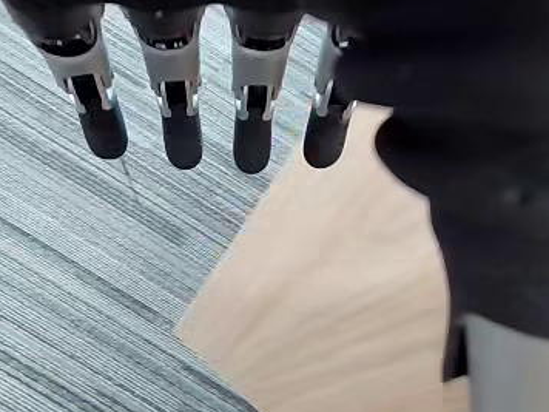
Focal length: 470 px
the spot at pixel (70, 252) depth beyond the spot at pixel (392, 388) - 9 inches
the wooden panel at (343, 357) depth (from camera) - 14 inches
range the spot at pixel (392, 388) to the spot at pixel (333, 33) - 12 inches
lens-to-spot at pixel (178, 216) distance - 26 inches
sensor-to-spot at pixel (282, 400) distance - 17 inches
